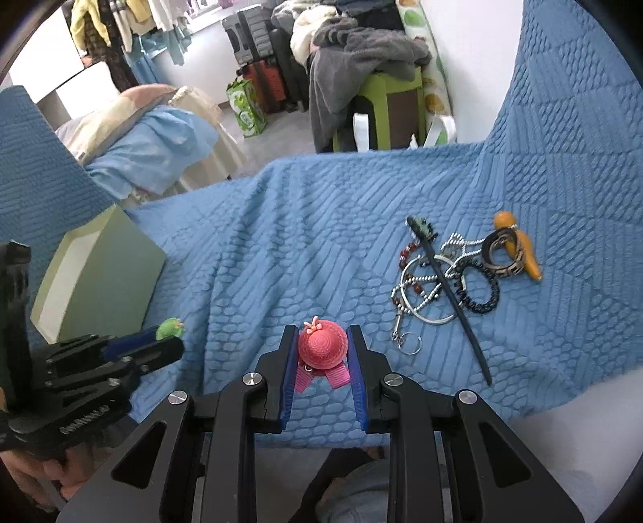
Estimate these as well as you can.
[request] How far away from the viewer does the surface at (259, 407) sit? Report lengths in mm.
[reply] 70 millimeters
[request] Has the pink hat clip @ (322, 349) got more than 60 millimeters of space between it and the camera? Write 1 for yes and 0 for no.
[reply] 1
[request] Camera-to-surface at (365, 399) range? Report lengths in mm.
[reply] 72 millimeters
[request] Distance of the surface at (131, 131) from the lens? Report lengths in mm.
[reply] 428 millimeters
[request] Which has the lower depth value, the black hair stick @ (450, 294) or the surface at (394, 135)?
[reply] The black hair stick @ (450, 294)
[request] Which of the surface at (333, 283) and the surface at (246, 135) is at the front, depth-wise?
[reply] The surface at (333, 283)
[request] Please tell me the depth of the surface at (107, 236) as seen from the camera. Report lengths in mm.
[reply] 198 millimeters
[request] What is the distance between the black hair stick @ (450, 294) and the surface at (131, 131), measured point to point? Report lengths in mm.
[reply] 747 millimeters
